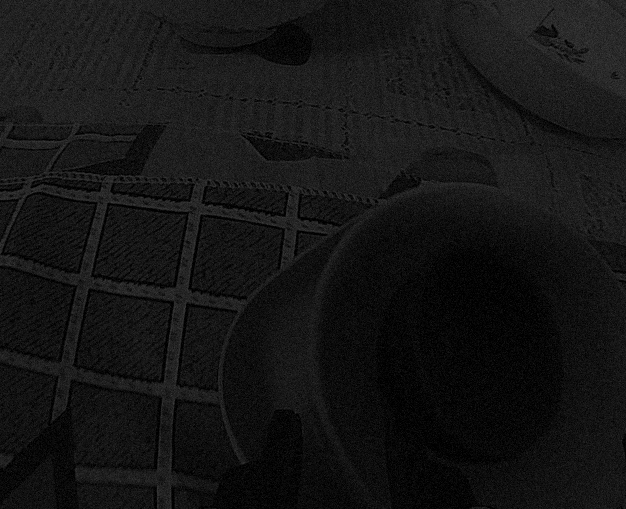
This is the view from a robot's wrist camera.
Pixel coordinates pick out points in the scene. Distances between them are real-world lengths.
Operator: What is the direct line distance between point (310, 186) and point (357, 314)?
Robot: ~9.8 centimeters
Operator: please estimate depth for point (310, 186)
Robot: ~23.0 centimeters
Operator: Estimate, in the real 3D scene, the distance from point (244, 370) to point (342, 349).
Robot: ~3.7 centimeters
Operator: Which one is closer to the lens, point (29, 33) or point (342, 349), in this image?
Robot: point (342, 349)
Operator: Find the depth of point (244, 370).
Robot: ~15.6 centimeters
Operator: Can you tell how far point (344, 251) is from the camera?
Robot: ~14.2 centimeters
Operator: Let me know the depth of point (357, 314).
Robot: ~14.6 centimeters
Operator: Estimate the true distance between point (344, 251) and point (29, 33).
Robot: ~28.8 centimeters
